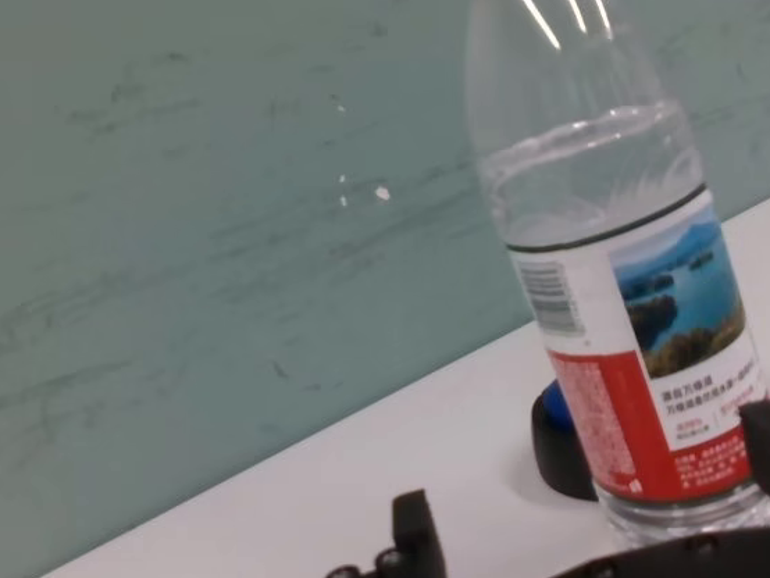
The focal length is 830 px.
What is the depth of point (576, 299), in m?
0.247
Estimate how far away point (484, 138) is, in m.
0.254
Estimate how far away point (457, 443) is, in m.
0.445
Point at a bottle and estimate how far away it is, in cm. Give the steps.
Position in the image: (599, 200)
Edges: (521, 278), (716, 218)
Size in the image = sqrt((716 - 521)^2 + (278 - 218)^2) = 204 px
True size ≈ 5.9 cm
Distance = focal length * true size / size in the image = 830 * 5.9 / 204 = 24.0 cm
